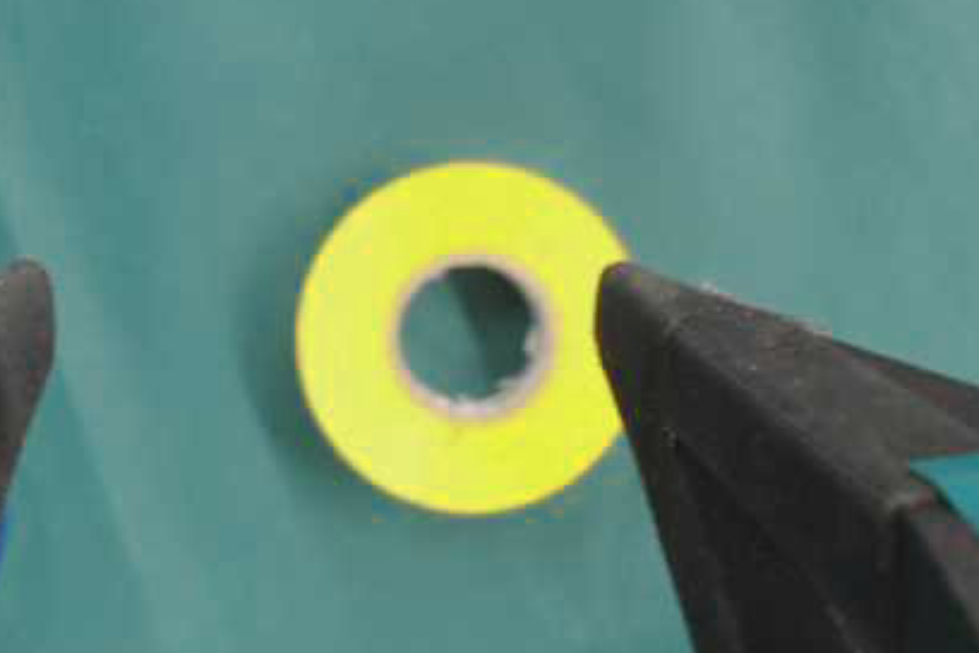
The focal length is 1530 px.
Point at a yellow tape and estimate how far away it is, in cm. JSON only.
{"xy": [507, 452], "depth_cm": 33.1}
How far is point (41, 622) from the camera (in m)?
0.35
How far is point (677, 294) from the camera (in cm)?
14.7
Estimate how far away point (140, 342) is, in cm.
34.8
